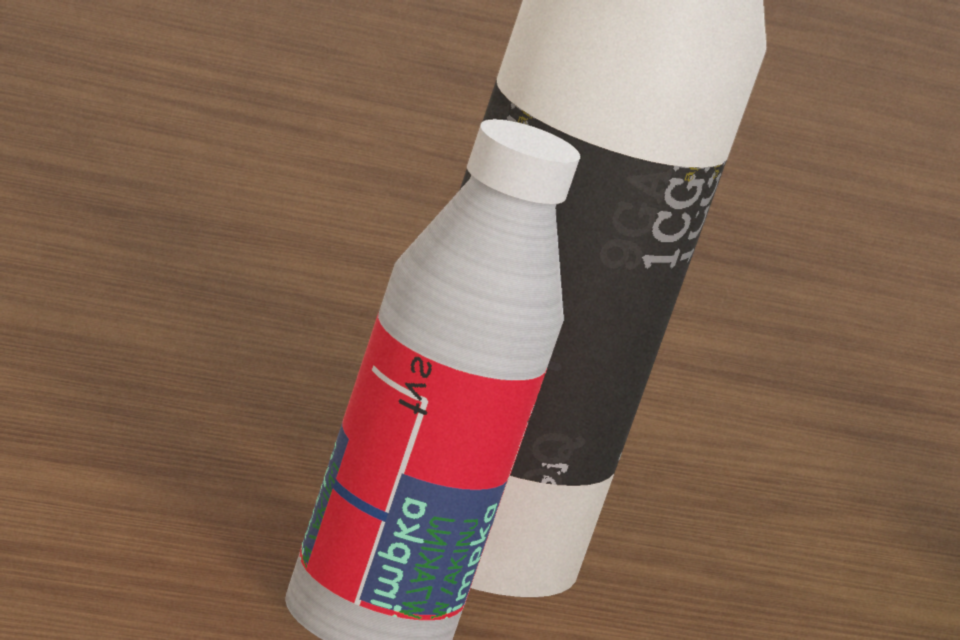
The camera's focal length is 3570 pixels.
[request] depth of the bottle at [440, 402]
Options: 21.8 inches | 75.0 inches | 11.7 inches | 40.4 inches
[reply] 40.4 inches
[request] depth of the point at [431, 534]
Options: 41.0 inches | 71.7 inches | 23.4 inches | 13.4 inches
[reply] 41.0 inches
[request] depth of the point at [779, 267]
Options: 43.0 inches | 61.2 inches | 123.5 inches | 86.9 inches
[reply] 61.2 inches
